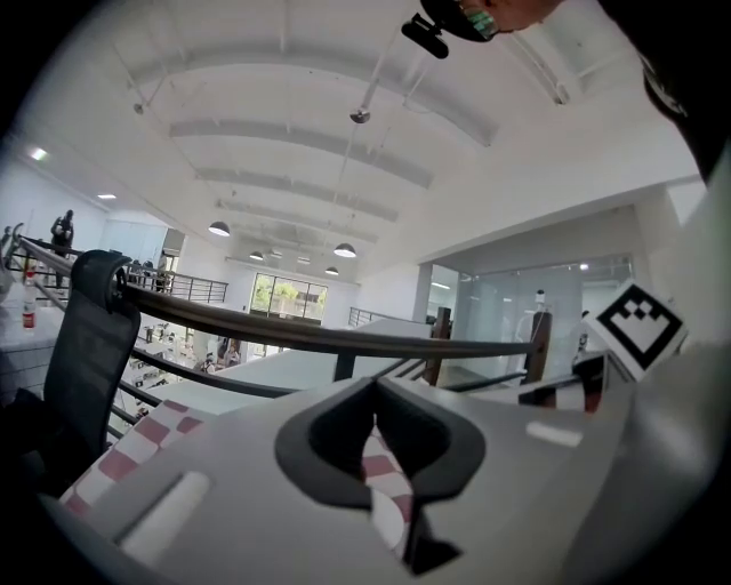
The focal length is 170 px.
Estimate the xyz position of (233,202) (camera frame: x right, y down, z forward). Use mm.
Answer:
(-3446, -2301, 3472)

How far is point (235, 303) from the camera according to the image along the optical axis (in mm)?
4330

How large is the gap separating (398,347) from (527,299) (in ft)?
11.946

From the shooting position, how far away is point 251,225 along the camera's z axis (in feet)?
13.876

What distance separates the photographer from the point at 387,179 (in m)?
2.883

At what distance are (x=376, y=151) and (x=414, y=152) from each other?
611 millimetres

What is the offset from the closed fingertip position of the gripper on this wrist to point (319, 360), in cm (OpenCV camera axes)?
(-54.9, 69.6, 168.6)

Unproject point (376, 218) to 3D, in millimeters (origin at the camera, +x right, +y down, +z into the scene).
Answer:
(187, -1754, 3915)

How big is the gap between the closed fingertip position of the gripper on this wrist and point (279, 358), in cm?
195.4

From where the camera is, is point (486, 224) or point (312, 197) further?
point (312, 197)

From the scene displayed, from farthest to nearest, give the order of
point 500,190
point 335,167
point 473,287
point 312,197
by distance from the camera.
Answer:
point 473,287, point 312,197, point 335,167, point 500,190

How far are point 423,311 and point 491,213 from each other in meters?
2.189

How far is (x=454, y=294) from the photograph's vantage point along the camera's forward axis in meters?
3.964

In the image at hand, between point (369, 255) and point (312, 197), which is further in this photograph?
point (369, 255)

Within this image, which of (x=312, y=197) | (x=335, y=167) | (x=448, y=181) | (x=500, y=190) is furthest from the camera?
(x=312, y=197)

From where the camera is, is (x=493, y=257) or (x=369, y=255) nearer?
(x=493, y=257)

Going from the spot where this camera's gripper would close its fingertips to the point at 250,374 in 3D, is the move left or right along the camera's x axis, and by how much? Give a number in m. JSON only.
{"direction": "left", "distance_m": 1.232}

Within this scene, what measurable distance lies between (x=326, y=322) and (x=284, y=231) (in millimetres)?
2910

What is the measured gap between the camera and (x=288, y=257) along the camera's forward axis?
16.025 feet

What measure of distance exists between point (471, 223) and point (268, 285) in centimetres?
500.6

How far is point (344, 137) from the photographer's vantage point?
2175mm

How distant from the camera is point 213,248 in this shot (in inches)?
152.12

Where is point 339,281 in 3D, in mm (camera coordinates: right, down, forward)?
(-849, -326, 5075)

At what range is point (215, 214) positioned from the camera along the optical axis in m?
3.588

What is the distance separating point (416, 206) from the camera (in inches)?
128.21

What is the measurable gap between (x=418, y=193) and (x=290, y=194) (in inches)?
106.86

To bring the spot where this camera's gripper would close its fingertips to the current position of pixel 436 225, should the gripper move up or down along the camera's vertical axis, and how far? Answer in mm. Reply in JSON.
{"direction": "up", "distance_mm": 1143}
